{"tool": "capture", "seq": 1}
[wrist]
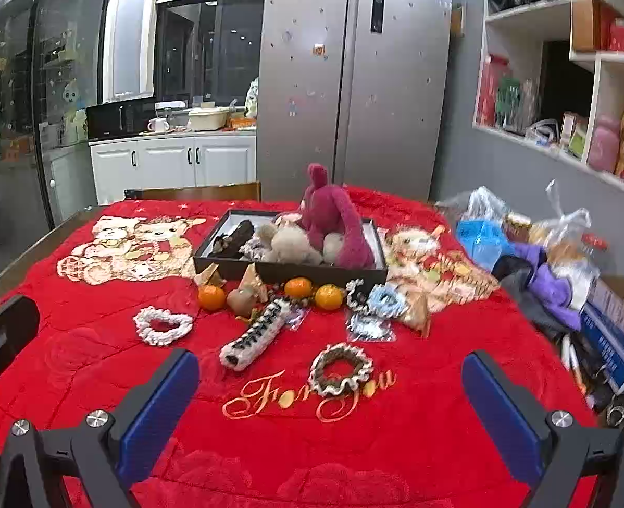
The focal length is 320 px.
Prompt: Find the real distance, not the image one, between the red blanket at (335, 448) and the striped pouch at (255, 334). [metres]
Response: 0.16 m.

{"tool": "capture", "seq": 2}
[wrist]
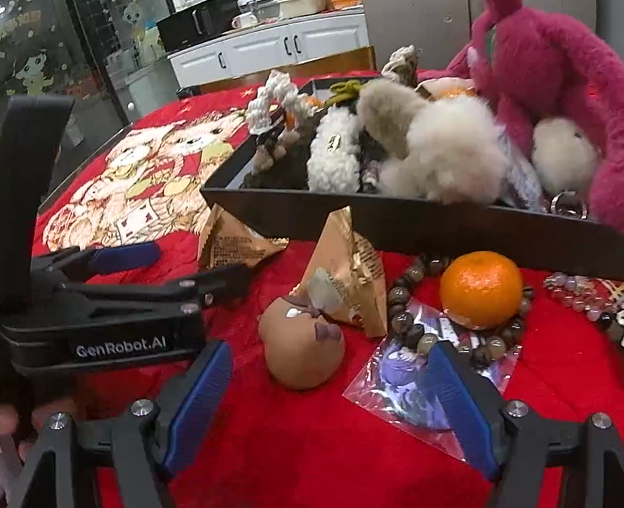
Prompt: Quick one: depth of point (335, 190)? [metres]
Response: 0.17 m.

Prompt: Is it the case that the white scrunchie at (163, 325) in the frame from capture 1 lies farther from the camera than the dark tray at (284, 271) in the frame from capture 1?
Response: No.

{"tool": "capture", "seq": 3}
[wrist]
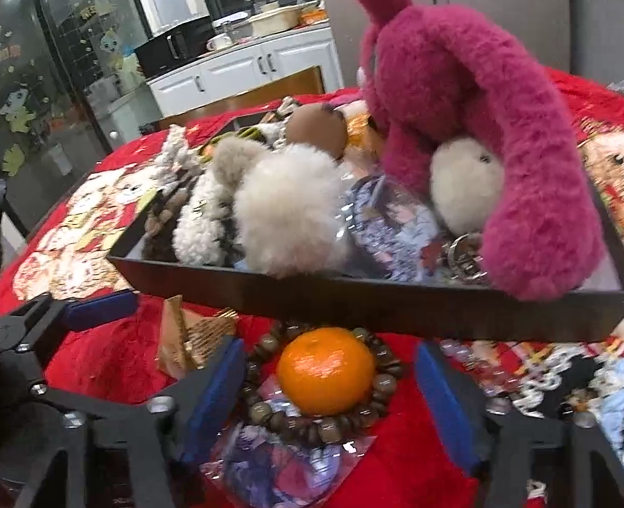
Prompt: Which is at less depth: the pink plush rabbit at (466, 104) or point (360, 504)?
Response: Point (360, 504).

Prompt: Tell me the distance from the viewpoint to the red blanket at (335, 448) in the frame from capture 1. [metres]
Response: 0.27 m.

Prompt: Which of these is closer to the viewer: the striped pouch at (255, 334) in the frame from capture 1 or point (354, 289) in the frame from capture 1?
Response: The striped pouch at (255, 334) in the frame from capture 1.

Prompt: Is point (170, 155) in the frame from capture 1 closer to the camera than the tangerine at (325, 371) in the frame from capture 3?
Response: No.

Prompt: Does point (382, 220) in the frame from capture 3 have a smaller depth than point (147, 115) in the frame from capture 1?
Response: Yes.

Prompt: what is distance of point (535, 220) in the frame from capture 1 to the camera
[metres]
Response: 0.80 m.

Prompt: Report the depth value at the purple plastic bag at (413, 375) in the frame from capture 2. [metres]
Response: 0.12 m.

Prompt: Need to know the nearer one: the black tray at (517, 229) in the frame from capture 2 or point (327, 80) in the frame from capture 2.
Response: The black tray at (517, 229) in the frame from capture 2.

